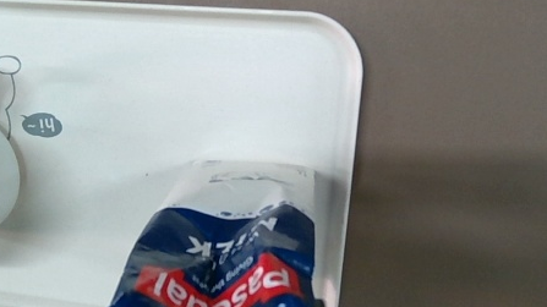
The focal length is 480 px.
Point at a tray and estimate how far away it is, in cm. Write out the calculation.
Location: (107, 96)
Edge pixels: (110, 299), (124, 4)
Size in pixels = √((124 - 110)² + (299 - 4)²) = 295 px
True size ≈ 19.5 cm
Depth = focal length · true size / size in pixels = 480 · 19.5 / 295 = 31.7 cm
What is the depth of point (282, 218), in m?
0.150
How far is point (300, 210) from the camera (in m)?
0.161
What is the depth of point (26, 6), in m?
0.295
